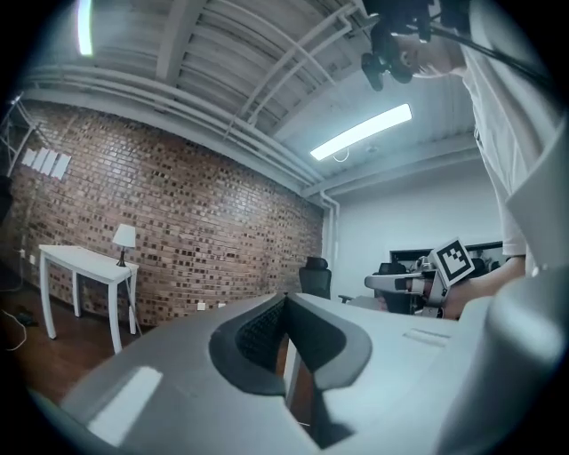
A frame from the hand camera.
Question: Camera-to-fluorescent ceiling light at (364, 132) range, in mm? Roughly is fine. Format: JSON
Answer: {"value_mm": 1121}

